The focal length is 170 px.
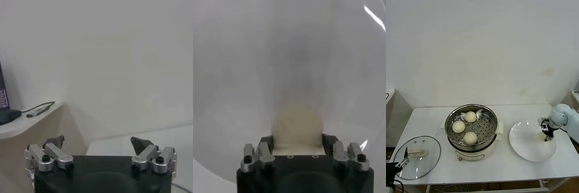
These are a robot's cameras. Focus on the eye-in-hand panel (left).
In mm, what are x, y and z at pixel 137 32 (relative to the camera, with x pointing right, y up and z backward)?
(155, 243, -657)

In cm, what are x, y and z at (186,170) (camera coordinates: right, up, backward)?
(22.9, -18.8, -43.9)

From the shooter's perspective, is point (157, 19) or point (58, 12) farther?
point (58, 12)

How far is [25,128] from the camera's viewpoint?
456mm

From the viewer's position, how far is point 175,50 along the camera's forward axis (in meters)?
0.646

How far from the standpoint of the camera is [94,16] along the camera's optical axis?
2.209 ft

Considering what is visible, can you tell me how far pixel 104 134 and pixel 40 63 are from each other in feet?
1.370

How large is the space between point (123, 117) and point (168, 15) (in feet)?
1.385

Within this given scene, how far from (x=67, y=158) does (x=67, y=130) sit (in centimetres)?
64.5

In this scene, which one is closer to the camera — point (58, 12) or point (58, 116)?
point (58, 12)

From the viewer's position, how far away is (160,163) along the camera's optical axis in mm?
147

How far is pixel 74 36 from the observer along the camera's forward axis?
701mm

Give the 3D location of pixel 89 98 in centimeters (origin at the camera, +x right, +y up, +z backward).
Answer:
(-3.1, -1.0, -73.7)

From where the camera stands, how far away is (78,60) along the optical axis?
0.716 m

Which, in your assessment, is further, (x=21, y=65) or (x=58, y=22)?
(x=21, y=65)

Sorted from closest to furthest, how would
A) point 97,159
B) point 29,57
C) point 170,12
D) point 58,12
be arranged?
point 97,159 < point 170,12 < point 58,12 < point 29,57

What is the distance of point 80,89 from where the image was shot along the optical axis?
737 millimetres

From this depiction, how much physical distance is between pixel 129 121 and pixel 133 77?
0.593 feet

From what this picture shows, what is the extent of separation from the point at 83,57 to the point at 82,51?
2.1cm

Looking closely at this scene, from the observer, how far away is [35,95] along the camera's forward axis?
0.778 m

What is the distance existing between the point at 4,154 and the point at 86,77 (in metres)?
0.586

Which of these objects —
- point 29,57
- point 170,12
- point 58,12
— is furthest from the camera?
point 29,57

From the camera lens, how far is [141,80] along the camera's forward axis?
2.252 feet
